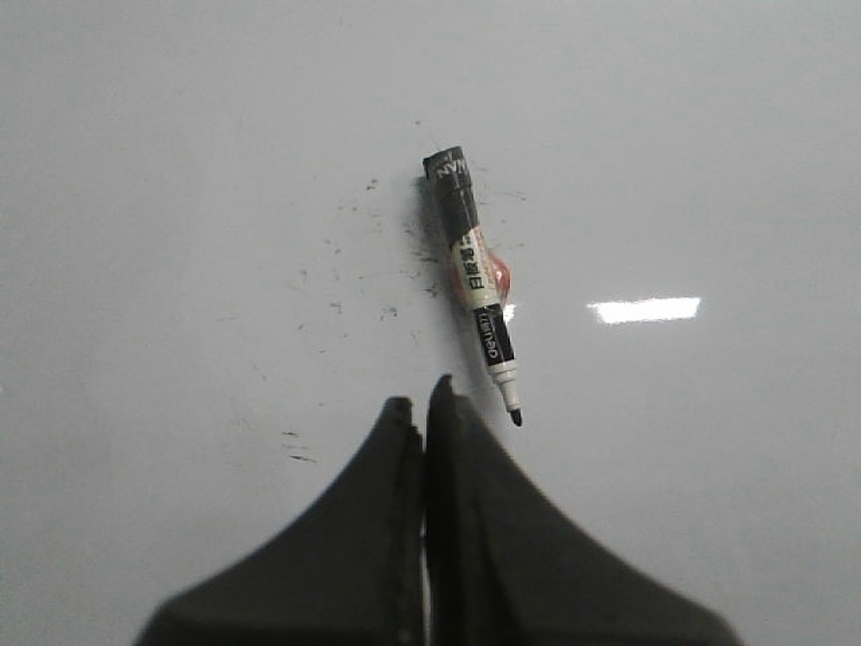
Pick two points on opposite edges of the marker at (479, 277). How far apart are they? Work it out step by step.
Actual span ≈ 13.7 cm
Opposite edges: (441, 152), (521, 416)
Span in the image = √((521 - 441)² + (416 - 152)²) = 276 px
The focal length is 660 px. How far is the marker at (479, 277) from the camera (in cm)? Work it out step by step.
Depth = focal length · actual span / span in the image = 660 · 13.7 / 276 = 32.8 cm
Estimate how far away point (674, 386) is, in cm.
34.1
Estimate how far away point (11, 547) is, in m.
0.34
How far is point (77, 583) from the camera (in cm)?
33.7
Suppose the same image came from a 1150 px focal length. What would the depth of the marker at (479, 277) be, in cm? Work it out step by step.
Depth = focal length · actual span / span in the image = 1150 · 13.7 / 276 = 57.1 cm
